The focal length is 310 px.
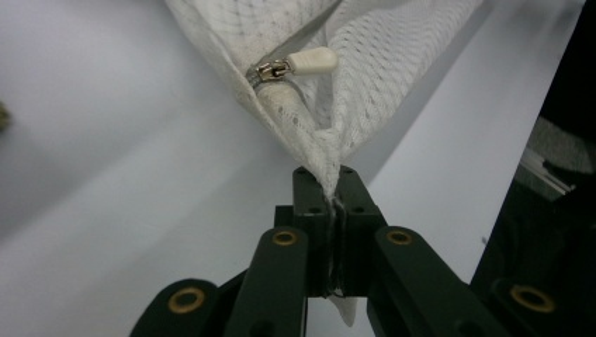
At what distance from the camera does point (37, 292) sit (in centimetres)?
10.4

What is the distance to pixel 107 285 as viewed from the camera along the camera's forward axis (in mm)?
109

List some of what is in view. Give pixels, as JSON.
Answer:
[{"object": "mesh bag", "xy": [366, 63]}]

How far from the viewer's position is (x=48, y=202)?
116 mm

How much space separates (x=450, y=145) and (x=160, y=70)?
16.9 cm

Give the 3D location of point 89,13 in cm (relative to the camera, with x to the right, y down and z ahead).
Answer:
(-11.1, -8.3, 16.1)

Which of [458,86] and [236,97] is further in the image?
[458,86]

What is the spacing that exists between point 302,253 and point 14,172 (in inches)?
4.90

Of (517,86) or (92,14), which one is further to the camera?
(517,86)

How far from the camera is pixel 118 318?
106 millimetres

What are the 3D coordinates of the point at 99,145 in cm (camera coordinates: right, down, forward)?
(-8.6, -1.0, 13.1)

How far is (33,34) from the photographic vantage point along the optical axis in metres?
0.147

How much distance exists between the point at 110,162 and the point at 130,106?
0.098 ft

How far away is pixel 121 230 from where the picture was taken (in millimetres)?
118

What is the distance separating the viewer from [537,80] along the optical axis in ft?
0.783

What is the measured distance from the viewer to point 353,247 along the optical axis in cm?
7.8

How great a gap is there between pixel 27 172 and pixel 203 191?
6.7 centimetres
